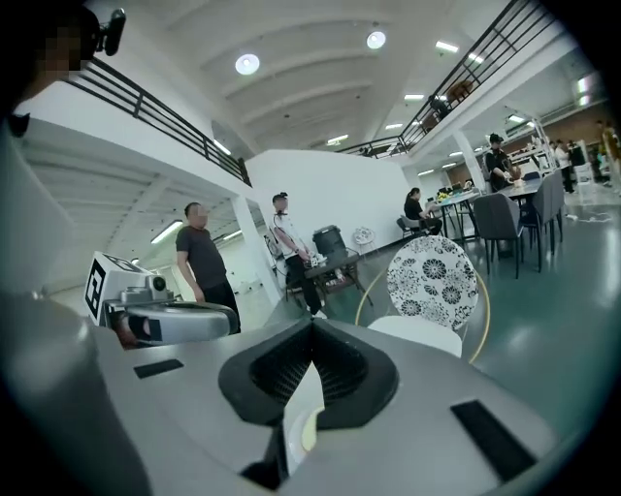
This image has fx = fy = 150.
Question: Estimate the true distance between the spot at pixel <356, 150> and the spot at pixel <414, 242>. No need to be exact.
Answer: 5.5 metres

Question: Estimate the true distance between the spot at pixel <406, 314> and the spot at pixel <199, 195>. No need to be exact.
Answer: 3.4 metres

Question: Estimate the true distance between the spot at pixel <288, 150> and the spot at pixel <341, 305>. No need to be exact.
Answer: 3.6 metres

